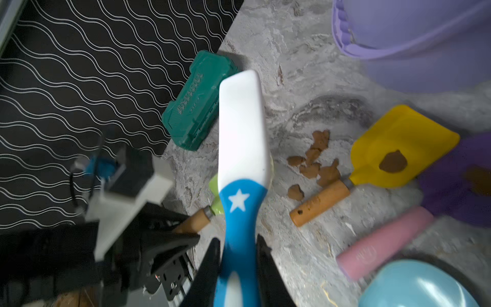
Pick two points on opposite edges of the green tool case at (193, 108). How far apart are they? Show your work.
Actual span ≈ 23.6 cm
Edges: (174, 142), (224, 56)
Apparent span = √((224 - 174)² + (142 - 56)²) = 99 px
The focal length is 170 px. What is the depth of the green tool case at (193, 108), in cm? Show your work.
Distance from the camera = focal length × actual span / apparent span = 170 × 23.6 / 99 = 40.5 cm
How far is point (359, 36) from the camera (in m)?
0.18
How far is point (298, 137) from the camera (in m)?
0.30
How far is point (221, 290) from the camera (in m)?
0.07
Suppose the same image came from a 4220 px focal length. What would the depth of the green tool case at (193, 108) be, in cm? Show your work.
Distance from the camera = focal length × actual span / apparent span = 4220 × 23.6 / 99 = 1006.0 cm
